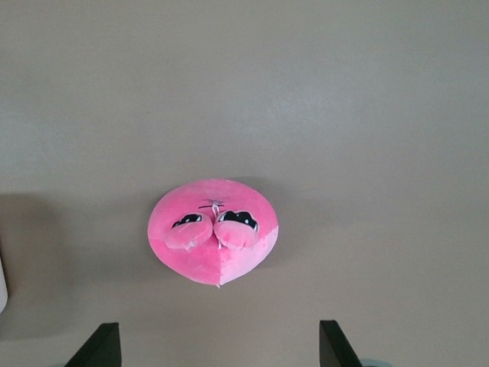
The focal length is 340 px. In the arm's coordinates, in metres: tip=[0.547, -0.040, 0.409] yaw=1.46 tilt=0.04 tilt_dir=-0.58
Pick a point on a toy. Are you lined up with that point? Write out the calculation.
Toy: at (215, 232)
Spot straight below the gripper: (234, 224)
Gap right in the picture ≈ -0.023 m
Gap up in the picture ≈ -0.011 m
Picture right, in the arm's axes = (cos(yaw), sin(yaw)) = (cos(1.46), sin(1.46)) = (0.111, 0.994)
Picture up, in the arm's axes = (-sin(yaw), cos(yaw)) = (-0.994, 0.111)
Move = gap right · picture right + gap up · picture up = -0.023 · (0.111, 0.994) + (-0.011) · (-0.994, 0.111) = (0.008, -0.024) m
Goal = tip + move = (0.547, -0.040) + (0.008, -0.024) = (0.555, -0.064) m
Length of the move = √(0.008² + (-0.024)²) = 0.025 m
Lined up (within 0.02 m)? 0.025 ≥ 0.02, so no
